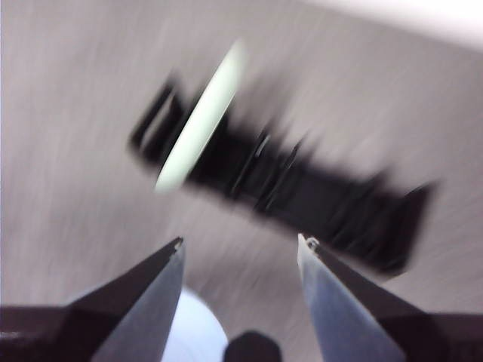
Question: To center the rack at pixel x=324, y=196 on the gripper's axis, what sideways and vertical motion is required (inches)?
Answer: Go 4.6 in to the right and 5.2 in down.

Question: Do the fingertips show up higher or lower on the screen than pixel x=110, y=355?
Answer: The fingertips are higher in the frame.

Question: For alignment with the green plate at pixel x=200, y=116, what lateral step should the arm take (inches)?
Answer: Probably 1.9 in to the left.

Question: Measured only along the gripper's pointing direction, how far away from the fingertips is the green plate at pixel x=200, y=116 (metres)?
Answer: Close to 0.245 m.

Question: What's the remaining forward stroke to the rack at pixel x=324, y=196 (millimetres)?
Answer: Close to 346 mm.

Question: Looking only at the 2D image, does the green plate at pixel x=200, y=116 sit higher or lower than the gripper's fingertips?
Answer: The green plate at pixel x=200, y=116 is higher in the 2D image.

